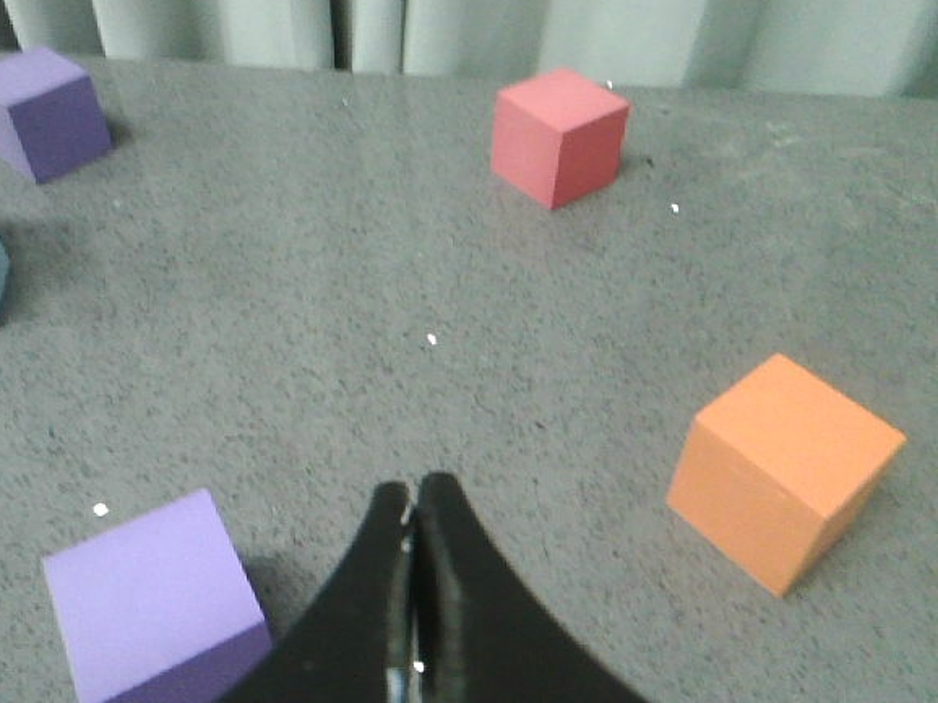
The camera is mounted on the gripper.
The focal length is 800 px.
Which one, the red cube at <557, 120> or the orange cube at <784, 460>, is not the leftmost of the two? the orange cube
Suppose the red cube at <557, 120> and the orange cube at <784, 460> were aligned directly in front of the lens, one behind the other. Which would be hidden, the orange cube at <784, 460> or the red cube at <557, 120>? the red cube
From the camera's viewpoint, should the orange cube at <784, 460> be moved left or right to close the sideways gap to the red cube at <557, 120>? left
